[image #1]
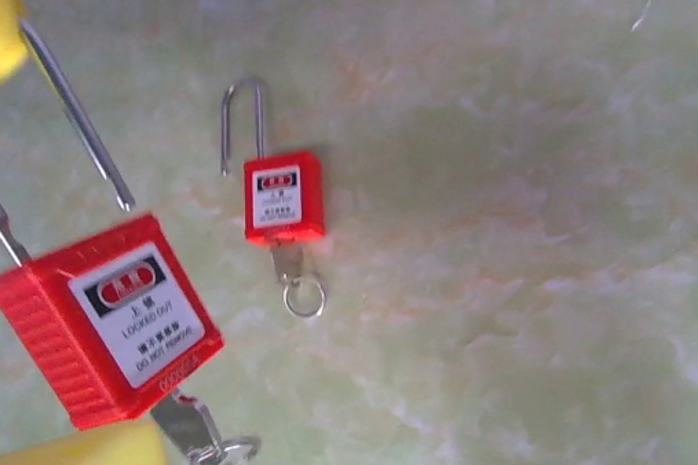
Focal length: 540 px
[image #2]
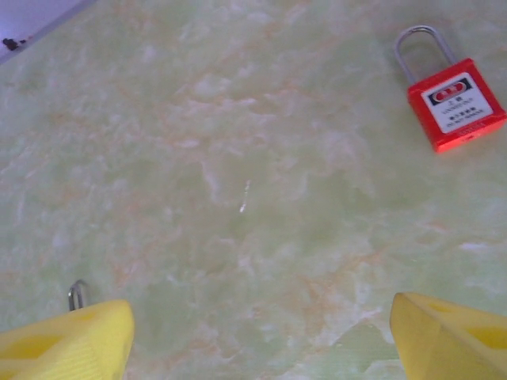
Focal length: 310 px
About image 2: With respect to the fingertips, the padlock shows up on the right side of the frame.
